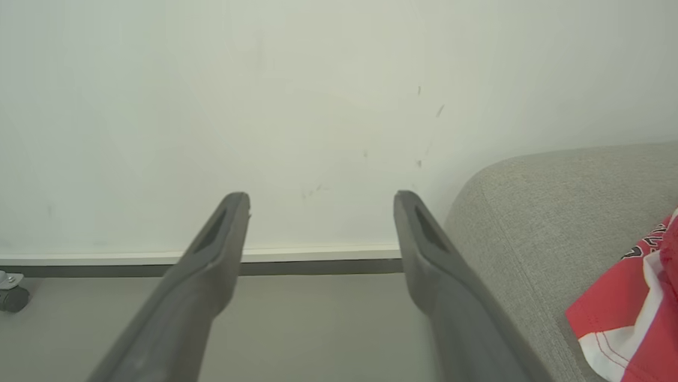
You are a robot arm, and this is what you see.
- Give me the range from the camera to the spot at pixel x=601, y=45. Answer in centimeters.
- About 50.9 cm.
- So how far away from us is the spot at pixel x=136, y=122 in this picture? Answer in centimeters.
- About 63.3 cm.
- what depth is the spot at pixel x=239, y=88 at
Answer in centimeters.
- About 58.5 cm.
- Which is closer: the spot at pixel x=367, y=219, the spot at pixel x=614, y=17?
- The spot at pixel x=614, y=17.
